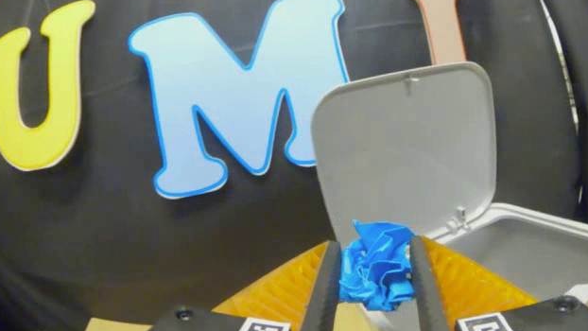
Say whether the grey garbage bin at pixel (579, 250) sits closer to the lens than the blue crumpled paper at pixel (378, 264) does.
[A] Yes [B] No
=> B
